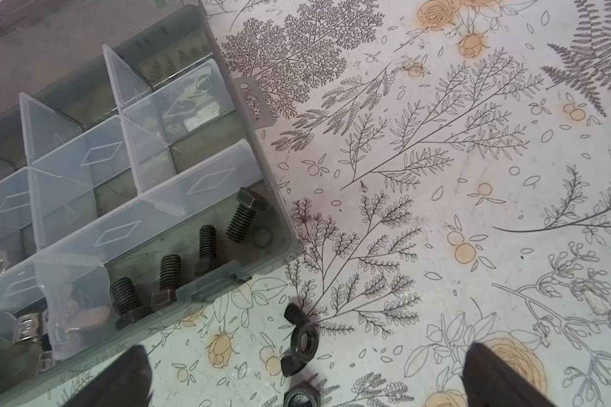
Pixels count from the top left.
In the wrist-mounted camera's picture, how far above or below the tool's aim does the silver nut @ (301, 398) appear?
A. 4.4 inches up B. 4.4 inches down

B. 4.4 inches down

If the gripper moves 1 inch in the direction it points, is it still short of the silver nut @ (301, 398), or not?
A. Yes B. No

A. Yes

